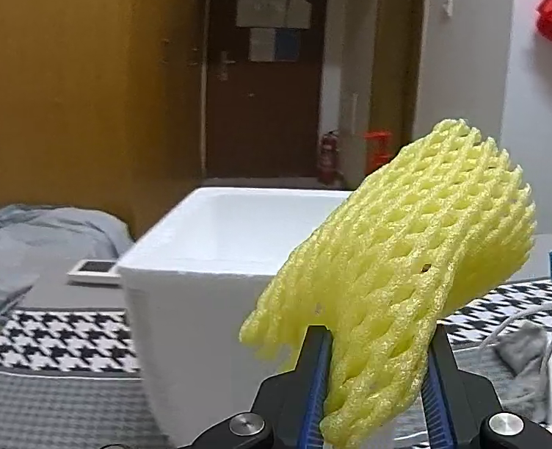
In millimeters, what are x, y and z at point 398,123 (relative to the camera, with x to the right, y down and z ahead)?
(805, -678, 2899)

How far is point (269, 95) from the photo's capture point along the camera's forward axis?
390.3 cm

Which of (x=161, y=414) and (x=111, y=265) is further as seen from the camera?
(x=111, y=265)

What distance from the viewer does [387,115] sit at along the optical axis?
291.0 centimetres

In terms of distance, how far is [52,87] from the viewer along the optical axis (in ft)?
4.485

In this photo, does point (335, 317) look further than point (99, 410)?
No

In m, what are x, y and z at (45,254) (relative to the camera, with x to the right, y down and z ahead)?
(-0.695, 0.088, 1.226)

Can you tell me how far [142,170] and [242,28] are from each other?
2498mm

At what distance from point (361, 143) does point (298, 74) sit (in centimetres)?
106.9

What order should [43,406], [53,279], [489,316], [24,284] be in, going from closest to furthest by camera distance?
[43,406]
[489,316]
[53,279]
[24,284]

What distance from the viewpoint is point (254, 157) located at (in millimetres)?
4073

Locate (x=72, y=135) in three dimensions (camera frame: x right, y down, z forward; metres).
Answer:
(-0.715, -0.295, 1.431)

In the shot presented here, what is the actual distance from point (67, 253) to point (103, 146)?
40.5 centimetres

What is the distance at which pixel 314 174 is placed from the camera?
4147 mm

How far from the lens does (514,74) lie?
1.342 meters

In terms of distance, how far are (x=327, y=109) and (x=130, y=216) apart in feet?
9.197

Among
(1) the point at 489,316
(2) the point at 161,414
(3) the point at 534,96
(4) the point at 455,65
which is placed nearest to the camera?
(2) the point at 161,414

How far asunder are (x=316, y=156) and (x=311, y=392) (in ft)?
13.414

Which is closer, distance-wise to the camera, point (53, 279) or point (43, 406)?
point (43, 406)

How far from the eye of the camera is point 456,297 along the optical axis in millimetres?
120

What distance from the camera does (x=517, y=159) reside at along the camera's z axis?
144.6 cm

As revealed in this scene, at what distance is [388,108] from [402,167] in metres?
2.942

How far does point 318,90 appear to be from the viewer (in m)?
3.916
